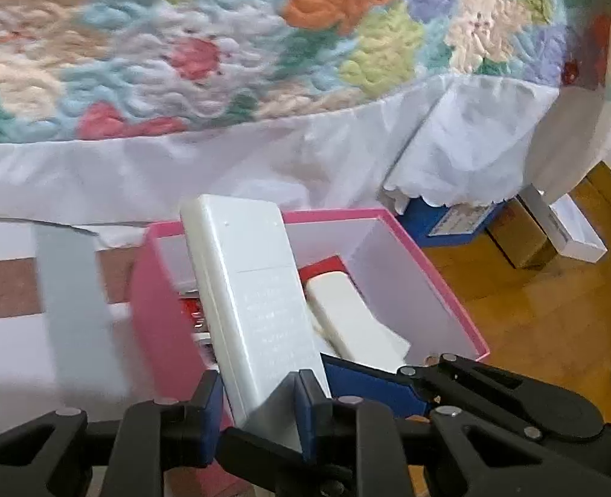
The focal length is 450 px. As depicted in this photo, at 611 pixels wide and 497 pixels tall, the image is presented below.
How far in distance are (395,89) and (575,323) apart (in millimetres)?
643

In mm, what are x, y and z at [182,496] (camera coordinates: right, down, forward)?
(-94, 197, 310)

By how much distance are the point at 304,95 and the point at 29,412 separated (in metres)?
0.401

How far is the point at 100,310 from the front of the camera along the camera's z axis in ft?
1.289

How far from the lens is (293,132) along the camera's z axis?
0.492 metres

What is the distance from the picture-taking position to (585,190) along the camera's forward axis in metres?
1.612

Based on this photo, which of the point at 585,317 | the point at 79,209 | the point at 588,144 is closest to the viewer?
the point at 79,209

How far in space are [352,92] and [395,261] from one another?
7.78 inches

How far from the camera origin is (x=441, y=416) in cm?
9.5

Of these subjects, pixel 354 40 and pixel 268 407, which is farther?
pixel 354 40

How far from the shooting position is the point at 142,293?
0.366 metres

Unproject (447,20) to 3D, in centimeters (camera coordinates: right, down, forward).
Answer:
(19.5, -30.2, 52.5)

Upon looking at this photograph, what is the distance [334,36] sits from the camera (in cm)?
40.0

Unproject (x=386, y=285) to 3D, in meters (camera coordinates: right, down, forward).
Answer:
(0.096, 0.043, 0.527)

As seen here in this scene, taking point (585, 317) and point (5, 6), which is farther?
point (585, 317)

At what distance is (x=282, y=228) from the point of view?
0.186 metres

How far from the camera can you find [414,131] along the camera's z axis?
2.026ft

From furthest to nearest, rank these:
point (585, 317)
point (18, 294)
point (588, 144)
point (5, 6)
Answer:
point (585, 317)
point (588, 144)
point (18, 294)
point (5, 6)

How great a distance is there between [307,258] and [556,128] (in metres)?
0.465

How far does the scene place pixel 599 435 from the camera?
14.4cm

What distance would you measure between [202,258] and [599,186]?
6.901 ft

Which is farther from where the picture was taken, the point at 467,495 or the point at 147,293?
the point at 147,293

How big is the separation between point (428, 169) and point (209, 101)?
0.339 metres
